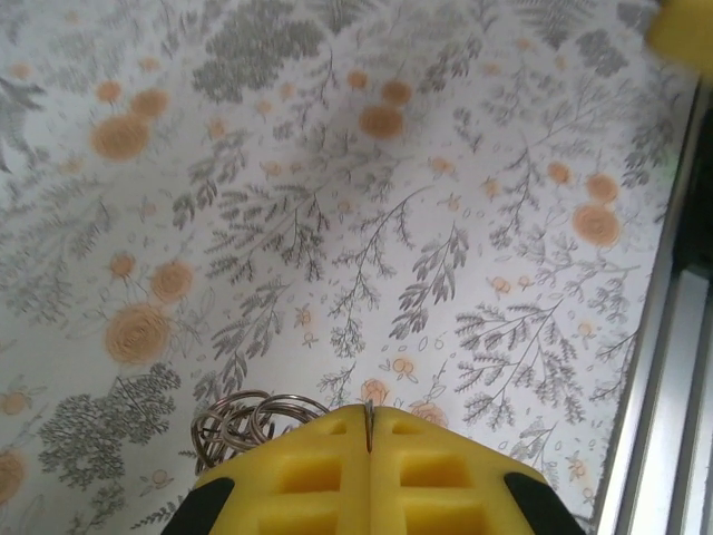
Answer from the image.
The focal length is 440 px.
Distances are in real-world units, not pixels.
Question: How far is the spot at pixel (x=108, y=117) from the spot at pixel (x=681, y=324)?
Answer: 0.489 m

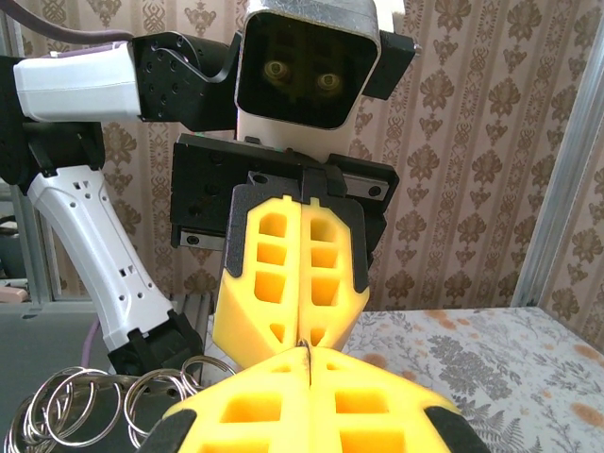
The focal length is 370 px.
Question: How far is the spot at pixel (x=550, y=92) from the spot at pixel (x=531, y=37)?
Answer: 0.117 m

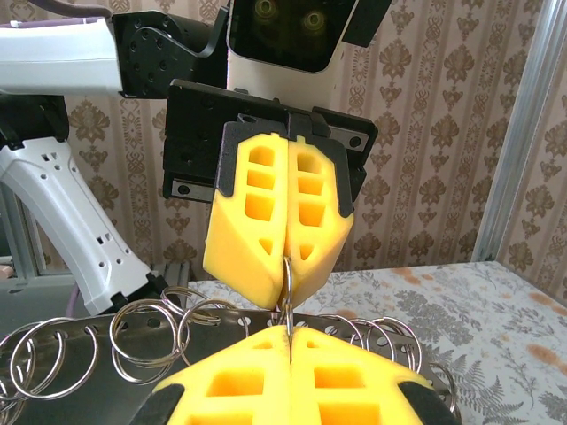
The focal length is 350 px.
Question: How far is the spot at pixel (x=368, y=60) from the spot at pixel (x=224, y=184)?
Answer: 0.639 m

